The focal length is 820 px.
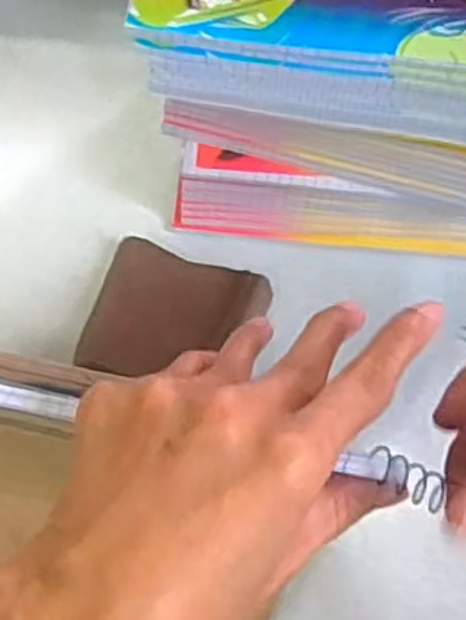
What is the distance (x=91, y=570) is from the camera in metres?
0.229

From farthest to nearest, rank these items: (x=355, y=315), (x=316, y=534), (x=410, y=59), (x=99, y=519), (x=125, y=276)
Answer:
(x=125, y=276) → (x=410, y=59) → (x=355, y=315) → (x=316, y=534) → (x=99, y=519)

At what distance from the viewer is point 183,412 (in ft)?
0.787

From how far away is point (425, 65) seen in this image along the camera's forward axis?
34.2 centimetres

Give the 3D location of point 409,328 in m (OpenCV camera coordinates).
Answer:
(0.057, 0.005, 0.281)

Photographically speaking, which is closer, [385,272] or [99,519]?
[99,519]

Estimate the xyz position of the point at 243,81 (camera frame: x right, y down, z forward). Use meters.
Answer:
(0.005, -0.104, 0.369)

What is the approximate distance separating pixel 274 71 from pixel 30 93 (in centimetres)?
23.1

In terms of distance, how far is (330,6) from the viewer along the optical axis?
0.347 meters

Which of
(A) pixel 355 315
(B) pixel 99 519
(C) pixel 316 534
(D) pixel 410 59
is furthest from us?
(D) pixel 410 59

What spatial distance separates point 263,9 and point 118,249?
172 mm

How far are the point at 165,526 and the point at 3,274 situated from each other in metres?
0.273

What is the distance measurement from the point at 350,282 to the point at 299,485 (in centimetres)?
26.0

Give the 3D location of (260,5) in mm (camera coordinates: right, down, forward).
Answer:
(12, -132, 347)

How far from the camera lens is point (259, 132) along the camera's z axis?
43.1cm

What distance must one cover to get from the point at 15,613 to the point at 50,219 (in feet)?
0.972

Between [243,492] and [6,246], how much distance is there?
29.6 centimetres

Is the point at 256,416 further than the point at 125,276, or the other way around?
the point at 125,276

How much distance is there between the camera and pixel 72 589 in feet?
0.747

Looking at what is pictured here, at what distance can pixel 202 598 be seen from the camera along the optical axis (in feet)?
0.747

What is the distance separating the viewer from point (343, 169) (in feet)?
1.439

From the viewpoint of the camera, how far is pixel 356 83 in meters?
0.359

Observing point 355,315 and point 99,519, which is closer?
point 99,519
